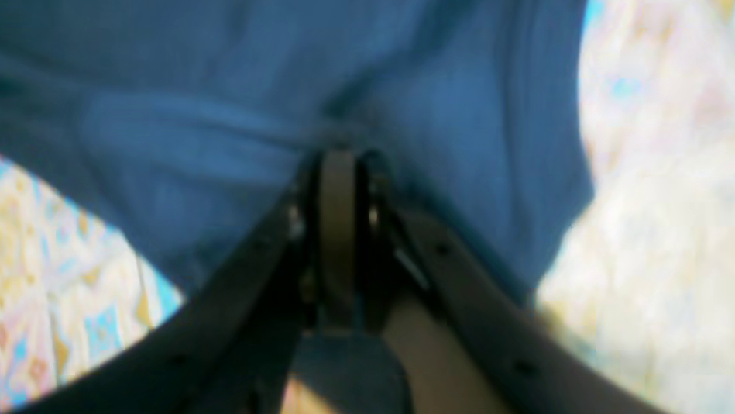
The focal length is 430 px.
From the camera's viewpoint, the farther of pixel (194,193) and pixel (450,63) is pixel (194,193).
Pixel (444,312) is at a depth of 7.0 centimeters.
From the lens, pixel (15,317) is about 26.5 centimeters away.
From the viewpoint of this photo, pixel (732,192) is 14.5 centimeters away.
